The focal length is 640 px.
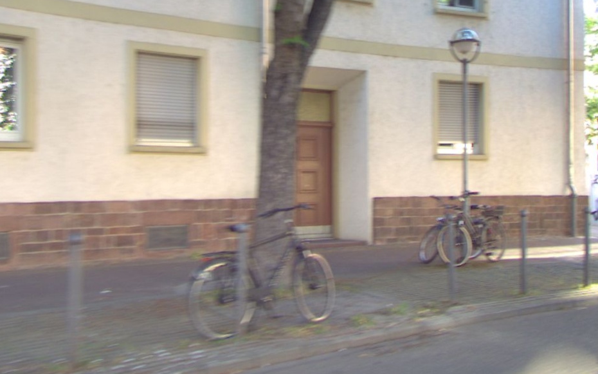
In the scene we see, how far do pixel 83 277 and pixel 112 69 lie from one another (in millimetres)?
3391

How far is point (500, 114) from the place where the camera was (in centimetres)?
1458

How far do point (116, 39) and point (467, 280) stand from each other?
644 cm

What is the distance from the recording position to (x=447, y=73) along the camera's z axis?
550 inches

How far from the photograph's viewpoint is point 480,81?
14.5 meters

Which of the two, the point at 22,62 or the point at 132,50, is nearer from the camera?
the point at 22,62

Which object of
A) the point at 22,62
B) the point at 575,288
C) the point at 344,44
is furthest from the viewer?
the point at 344,44

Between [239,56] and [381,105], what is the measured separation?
10.9 feet

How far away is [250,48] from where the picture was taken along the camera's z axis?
11.6m

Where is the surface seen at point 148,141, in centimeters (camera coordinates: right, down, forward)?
(-258, -75, 1071)

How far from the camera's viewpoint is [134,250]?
10.3 metres

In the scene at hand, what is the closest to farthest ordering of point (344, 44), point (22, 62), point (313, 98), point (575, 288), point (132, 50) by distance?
point (575, 288)
point (22, 62)
point (132, 50)
point (344, 44)
point (313, 98)

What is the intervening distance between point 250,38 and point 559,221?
8.32m

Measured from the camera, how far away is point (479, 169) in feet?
47.1

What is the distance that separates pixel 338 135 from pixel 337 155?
15.5 inches

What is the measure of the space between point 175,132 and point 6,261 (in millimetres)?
3493

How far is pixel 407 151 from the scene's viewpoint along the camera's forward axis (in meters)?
13.5

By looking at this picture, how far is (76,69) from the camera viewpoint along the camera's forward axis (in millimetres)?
9745

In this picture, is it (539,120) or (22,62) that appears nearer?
(22,62)

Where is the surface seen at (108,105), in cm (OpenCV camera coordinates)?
(-309, -127, 1008)

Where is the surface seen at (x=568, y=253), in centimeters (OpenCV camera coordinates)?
(493, 117, 1228)

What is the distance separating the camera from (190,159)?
10964mm

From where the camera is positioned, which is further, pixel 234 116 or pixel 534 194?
pixel 534 194
